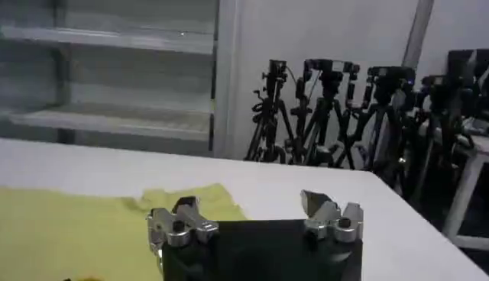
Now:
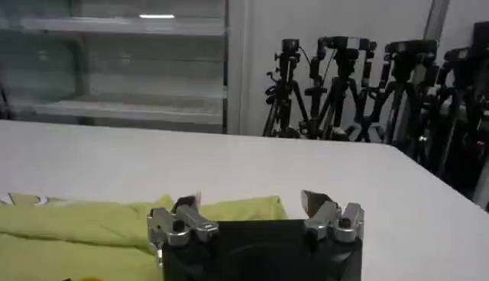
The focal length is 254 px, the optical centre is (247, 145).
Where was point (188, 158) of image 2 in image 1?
[173, 183]
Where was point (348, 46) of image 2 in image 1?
[333, 68]
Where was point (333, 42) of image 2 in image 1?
[319, 64]
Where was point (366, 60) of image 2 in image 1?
[349, 82]
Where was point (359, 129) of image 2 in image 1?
[342, 148]
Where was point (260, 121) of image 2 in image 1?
[246, 138]
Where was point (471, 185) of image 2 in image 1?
[446, 205]
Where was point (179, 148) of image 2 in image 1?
[164, 171]
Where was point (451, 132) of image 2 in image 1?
[428, 154]
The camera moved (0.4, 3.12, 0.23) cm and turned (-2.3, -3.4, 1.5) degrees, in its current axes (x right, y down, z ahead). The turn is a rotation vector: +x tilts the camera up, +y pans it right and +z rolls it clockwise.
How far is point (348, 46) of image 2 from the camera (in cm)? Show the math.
Same point in image 1: (333, 68)
Lens distortion: small
Without the rotation = (333, 68) rotated by (2.3, 3.4, -1.5) degrees = (349, 52)
Disparity in y = 52 − 46 = 6 px, too small to triangulate
Estimated depth ≈ 110.6 cm
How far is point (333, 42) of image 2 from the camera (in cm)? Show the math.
Same point in image 1: (319, 64)
Lens distortion: small
Without the rotation = (319, 64) rotated by (2.3, 3.4, -1.5) degrees = (334, 49)
Disparity in y = 49 − 42 = 7 px, too small to triangulate
Estimated depth ≈ 109.6 cm
